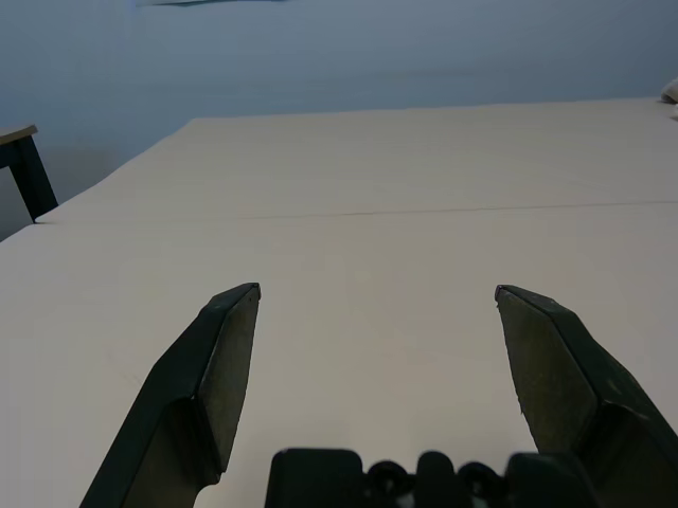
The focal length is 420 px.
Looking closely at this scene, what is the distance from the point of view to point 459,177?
0.48 metres

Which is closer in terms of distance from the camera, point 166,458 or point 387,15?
point 166,458

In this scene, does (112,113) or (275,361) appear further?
(112,113)

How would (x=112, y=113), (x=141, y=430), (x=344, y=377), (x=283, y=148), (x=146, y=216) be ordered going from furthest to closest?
(x=112, y=113), (x=283, y=148), (x=146, y=216), (x=344, y=377), (x=141, y=430)

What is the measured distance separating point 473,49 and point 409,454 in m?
0.86

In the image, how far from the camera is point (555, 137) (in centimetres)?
60.7

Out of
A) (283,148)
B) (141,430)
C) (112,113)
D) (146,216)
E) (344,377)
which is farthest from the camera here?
(112,113)

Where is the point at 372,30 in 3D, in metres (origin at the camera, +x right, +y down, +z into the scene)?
(0.069, -0.454, 0.827)

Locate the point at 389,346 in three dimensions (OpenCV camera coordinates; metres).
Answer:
(0.029, 0.050, 0.238)

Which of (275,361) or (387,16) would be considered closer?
(275,361)

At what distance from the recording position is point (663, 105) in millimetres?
754

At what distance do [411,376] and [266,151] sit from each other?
1.562 ft

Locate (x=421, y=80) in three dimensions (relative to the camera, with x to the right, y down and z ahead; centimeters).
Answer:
(17.3, -36.9, 86.7)

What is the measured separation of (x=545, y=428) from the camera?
91 mm

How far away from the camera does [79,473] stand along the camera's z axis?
0.585 feet

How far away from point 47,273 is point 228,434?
1.051ft

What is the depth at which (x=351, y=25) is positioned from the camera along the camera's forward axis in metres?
0.83

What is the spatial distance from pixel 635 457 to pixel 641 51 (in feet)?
3.38

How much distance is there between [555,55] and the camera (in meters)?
0.83

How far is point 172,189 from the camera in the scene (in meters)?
0.49

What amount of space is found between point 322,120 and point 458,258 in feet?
1.79

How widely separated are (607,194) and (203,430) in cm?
45.8

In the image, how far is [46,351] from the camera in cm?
24.8
